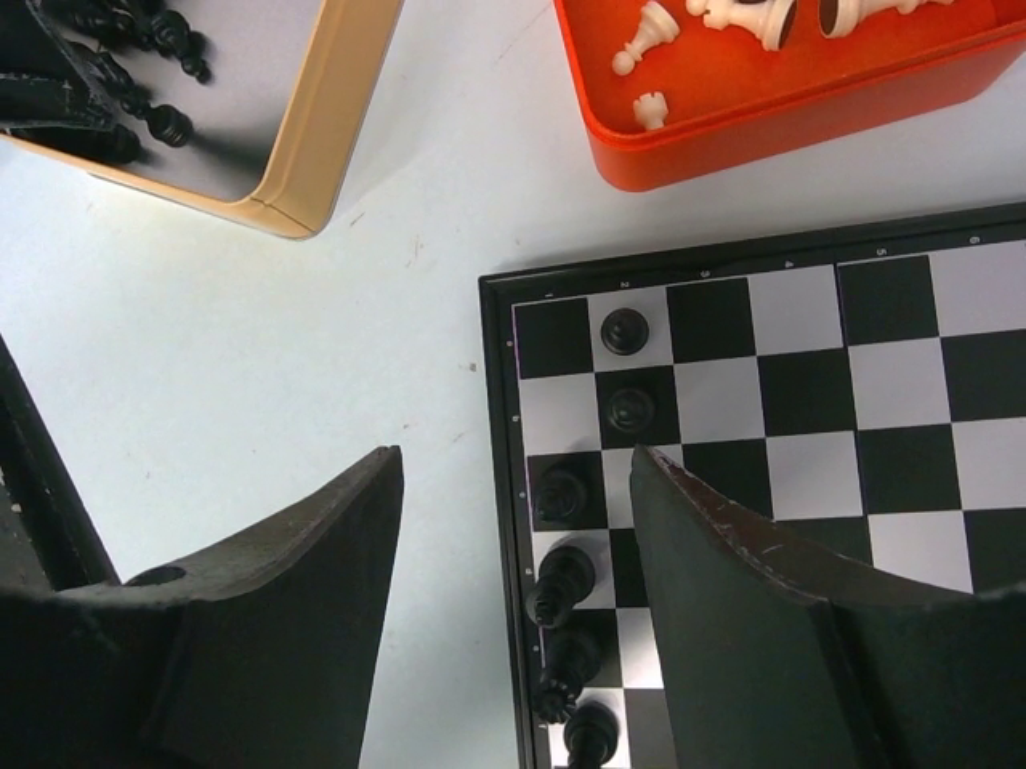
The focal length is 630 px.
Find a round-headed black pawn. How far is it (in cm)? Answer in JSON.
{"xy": [632, 407], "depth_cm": 27.5}
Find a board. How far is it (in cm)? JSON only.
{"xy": [831, 375], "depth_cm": 26.3}
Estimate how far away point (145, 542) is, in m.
0.360
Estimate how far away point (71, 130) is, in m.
0.348
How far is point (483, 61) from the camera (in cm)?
32.6
